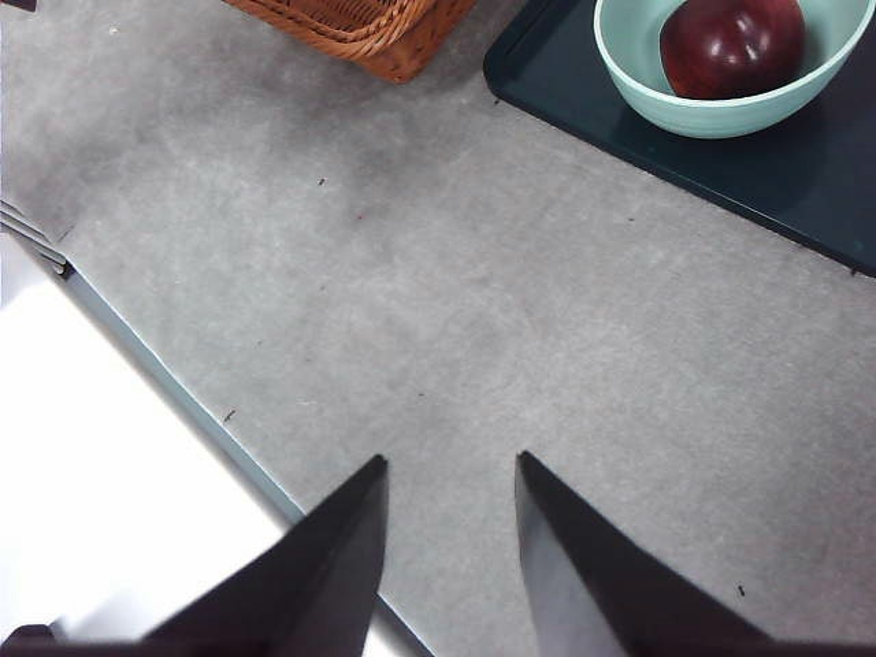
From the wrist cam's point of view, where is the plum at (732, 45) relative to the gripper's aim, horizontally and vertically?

13 centimetres right / 9 centimetres up

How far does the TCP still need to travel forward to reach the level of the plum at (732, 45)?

20 centimetres

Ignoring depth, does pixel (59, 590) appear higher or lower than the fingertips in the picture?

lower

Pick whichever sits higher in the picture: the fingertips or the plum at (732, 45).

the plum at (732, 45)

